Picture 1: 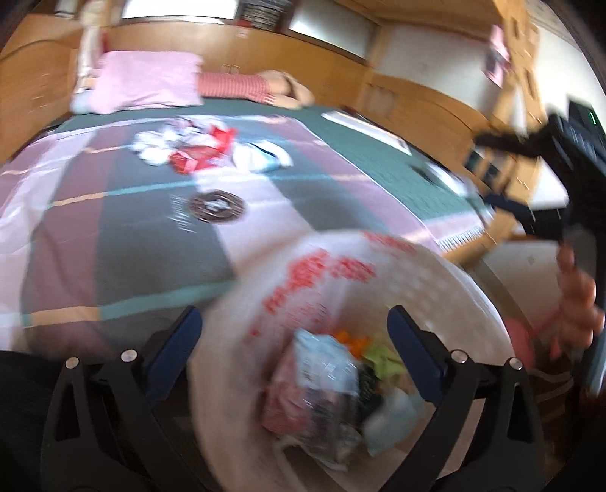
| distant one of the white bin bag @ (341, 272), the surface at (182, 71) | the surface at (182, 71) |
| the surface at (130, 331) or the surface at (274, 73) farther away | the surface at (274, 73) |
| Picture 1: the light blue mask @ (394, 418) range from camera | 7.4 inches |
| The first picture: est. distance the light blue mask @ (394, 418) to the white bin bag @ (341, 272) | 7.3 inches |
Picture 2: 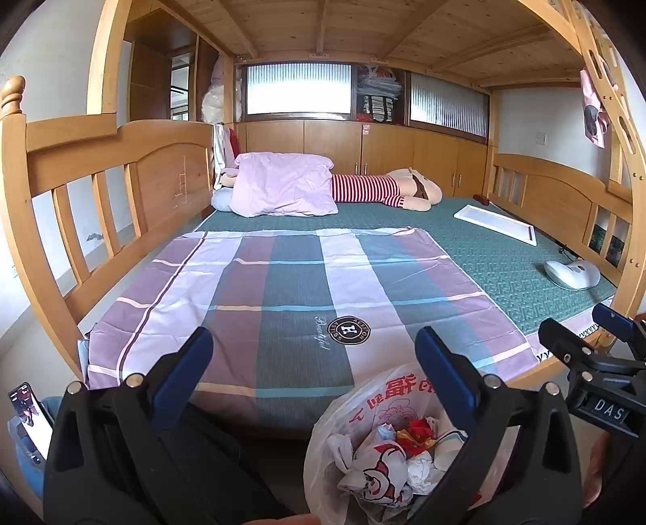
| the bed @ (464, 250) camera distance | 31.2 inches |
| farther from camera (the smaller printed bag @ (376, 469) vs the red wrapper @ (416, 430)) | the red wrapper |
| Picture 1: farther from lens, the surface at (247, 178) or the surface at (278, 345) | the surface at (247, 178) |
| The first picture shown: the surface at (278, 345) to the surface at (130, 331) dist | 6.0 inches |
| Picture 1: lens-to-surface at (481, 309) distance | 6.8 inches |
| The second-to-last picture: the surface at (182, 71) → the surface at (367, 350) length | 46.0 inches |
